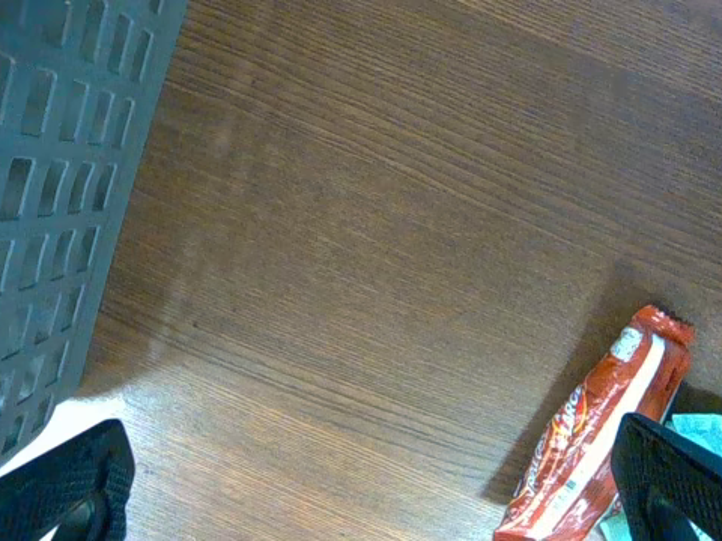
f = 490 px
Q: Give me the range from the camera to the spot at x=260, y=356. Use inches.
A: 13.1 inches.
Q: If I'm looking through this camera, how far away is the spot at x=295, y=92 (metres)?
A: Its depth is about 0.309 metres.
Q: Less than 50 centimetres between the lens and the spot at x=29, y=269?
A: Yep.
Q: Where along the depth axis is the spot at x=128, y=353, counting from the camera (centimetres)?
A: I'd say 34.5 centimetres.
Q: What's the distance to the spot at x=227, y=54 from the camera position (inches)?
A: Looks like 12.2 inches.
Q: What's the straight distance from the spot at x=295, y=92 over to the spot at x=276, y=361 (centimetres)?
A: Straight line: 17.6 centimetres.
